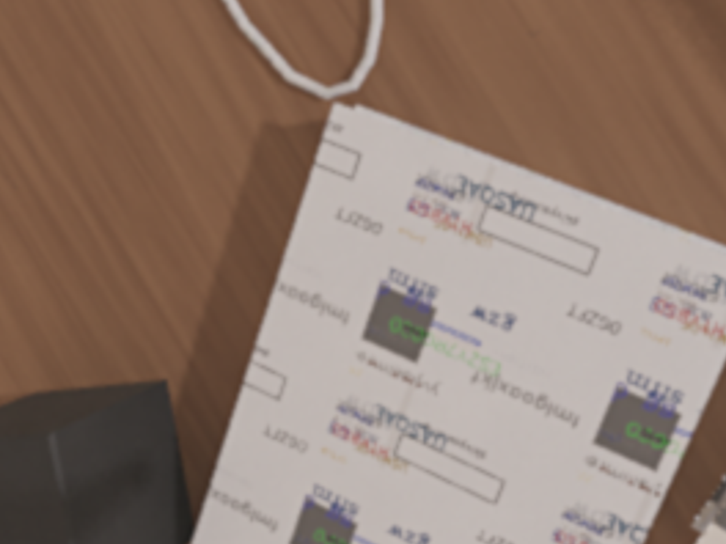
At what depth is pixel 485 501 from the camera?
0.745 ft

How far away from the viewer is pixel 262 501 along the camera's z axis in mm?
253

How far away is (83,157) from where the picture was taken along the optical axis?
10.94 inches

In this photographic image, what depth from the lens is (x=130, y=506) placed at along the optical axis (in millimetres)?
255

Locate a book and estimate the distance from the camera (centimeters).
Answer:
(452, 449), 22.8 centimeters

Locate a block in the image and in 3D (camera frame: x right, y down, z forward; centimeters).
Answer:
(56, 493), at (-8.1, 5.9, 23.2)
